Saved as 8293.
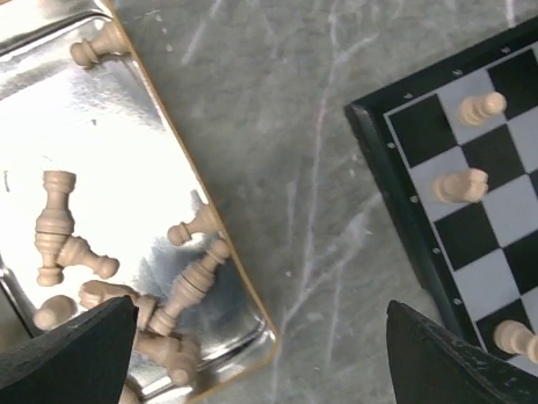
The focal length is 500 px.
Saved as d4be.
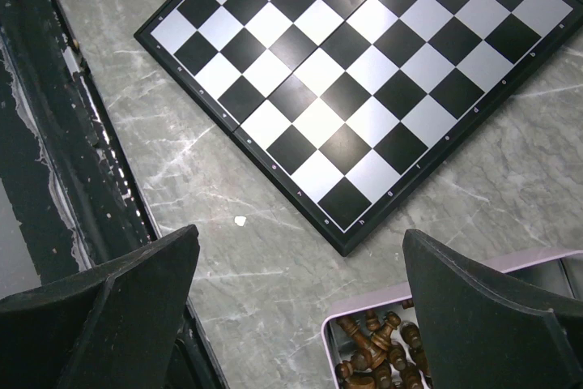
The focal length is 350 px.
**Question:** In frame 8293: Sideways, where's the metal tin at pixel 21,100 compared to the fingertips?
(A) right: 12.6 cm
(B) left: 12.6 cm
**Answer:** (B)

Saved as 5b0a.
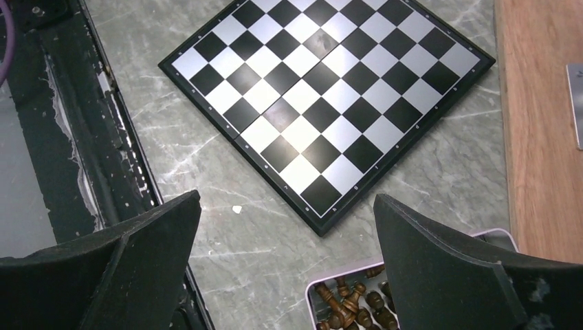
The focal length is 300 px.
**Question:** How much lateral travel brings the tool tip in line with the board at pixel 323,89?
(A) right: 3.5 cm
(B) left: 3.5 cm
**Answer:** (A)

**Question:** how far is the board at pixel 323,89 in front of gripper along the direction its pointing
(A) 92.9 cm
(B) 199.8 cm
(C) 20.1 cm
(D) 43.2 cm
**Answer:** (C)

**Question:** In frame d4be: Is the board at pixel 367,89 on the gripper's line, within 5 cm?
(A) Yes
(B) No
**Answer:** (B)

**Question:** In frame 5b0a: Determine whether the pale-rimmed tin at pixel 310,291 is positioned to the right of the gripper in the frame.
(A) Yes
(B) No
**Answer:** (A)

